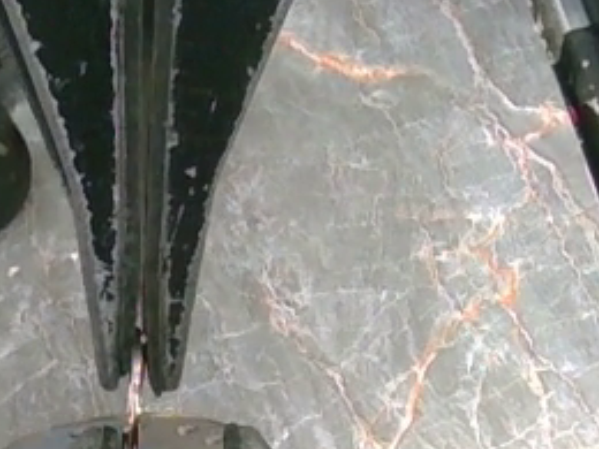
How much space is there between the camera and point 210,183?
0.422 feet

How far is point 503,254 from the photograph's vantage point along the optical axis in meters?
0.366

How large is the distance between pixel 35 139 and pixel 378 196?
5.46 inches

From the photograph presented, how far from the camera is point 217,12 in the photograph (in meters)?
0.114

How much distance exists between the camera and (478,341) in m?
0.351

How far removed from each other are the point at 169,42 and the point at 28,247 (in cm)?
27.5

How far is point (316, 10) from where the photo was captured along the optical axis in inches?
16.64

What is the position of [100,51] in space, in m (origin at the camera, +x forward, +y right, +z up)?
(0.115, -0.023, 0.020)

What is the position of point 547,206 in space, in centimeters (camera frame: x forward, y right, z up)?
(37.5, 8.8, 0.6)

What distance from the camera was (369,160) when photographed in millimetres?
387

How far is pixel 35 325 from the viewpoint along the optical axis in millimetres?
358

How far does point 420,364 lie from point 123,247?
0.749ft

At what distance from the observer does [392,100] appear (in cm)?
40.0

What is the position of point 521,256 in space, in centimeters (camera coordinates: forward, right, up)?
(36.6, 7.7, -1.2)

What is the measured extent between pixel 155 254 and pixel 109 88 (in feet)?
0.086

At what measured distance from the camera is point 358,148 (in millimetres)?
390

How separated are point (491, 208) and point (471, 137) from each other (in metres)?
0.031

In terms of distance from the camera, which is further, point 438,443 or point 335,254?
point 335,254

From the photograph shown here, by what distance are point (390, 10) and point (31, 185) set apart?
162mm
